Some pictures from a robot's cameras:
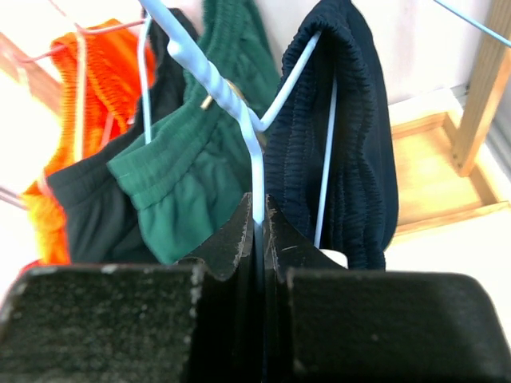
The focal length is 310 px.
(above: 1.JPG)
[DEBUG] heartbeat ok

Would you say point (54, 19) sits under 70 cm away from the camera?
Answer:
Yes
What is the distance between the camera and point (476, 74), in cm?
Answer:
The camera is 40.7 cm from point (476, 74).
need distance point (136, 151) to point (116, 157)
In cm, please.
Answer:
About 1.6 cm, straight-line.
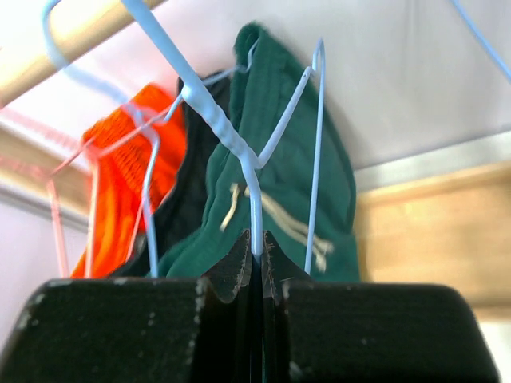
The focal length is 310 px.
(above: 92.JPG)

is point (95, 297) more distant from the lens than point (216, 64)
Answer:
No
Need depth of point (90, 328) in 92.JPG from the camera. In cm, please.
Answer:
The camera is 3.4 cm from point (90, 328) in 92.JPG.
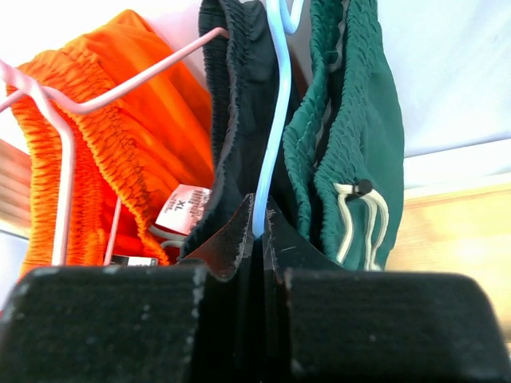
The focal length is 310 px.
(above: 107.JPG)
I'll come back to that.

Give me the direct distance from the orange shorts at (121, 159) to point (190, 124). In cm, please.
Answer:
9.8 cm or so.
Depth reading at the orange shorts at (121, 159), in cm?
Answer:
22.1 cm, roughly.
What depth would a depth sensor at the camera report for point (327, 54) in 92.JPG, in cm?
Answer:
Roughly 44.0 cm from the viewpoint.
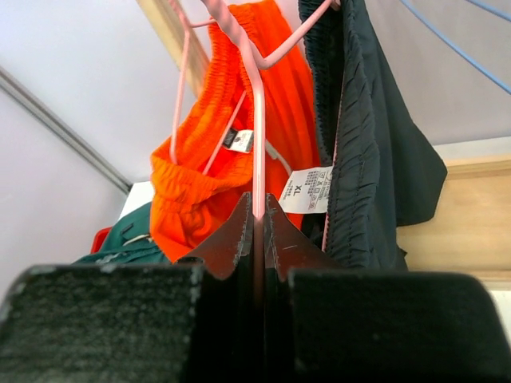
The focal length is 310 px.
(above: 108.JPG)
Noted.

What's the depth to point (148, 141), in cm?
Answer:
79.6 cm or so.
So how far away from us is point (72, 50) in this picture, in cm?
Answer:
61.5 cm.
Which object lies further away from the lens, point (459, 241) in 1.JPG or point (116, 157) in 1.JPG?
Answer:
Point (459, 241) in 1.JPG is farther.
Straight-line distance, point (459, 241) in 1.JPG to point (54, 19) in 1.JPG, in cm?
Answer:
76.4 cm
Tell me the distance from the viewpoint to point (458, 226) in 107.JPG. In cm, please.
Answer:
Roughly 49.5 cm from the viewpoint.
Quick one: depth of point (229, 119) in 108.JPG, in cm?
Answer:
Maybe 38.1 cm.
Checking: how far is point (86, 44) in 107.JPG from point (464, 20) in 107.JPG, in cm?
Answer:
That's roughly 36.2 cm.
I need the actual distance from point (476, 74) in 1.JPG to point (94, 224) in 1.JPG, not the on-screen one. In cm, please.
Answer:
About 47.8 cm, straight-line.
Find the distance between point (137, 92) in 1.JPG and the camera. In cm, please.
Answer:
44.8 cm from the camera.
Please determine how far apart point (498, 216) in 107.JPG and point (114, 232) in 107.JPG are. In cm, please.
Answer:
Close to 54.1 cm.
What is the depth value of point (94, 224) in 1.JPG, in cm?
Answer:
Point (94, 224) in 1.JPG sits about 25.6 cm away.
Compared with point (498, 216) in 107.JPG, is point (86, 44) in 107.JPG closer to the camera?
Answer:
Yes
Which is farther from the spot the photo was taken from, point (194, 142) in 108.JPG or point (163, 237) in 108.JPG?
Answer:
point (194, 142) in 108.JPG
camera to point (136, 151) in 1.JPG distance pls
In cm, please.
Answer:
23.7 cm or so.
